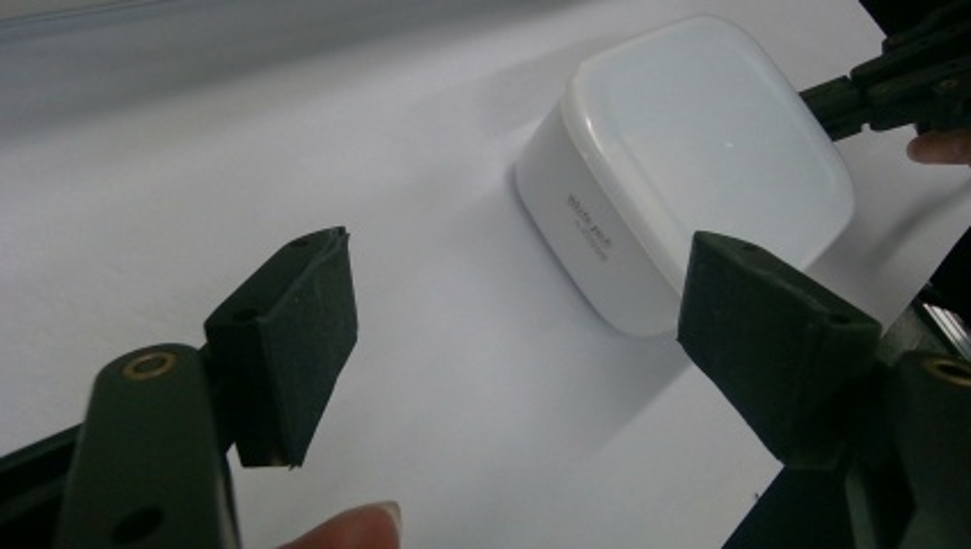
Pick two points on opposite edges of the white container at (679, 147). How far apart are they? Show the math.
Physical size ≈ 13.2 cm
Opposite edges: (545, 239), (805, 109)
Apparent size = √((805 − 545)² + (239 − 109)²) = 291 px
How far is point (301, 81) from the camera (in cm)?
20.9
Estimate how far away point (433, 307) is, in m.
0.198
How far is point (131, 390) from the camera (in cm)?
6.5
